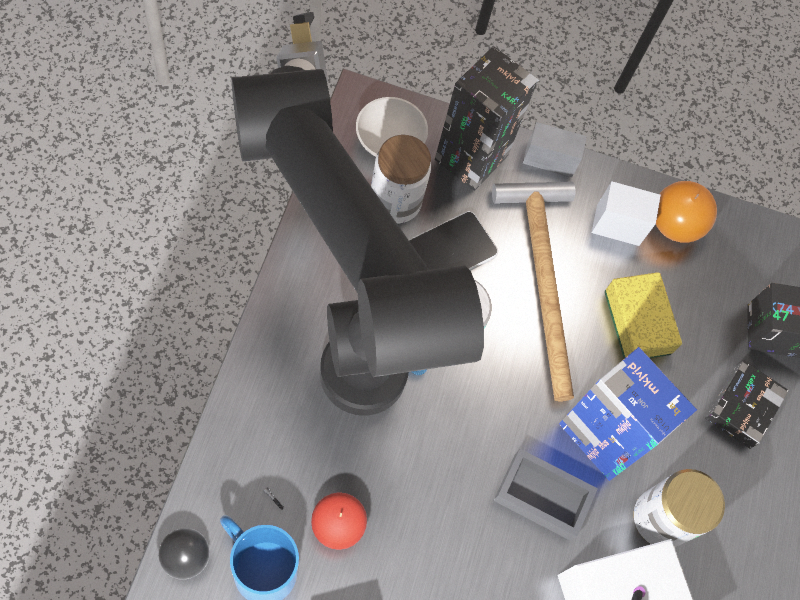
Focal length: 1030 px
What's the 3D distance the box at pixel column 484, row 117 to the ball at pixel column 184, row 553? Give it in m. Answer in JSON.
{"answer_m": 0.62}

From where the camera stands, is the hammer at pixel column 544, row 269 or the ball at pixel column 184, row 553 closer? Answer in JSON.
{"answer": "ball"}

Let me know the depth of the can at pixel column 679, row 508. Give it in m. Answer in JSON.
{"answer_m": 1.16}

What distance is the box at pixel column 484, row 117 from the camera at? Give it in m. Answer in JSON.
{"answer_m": 1.27}

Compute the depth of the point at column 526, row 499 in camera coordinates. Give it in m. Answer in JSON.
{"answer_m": 1.26}

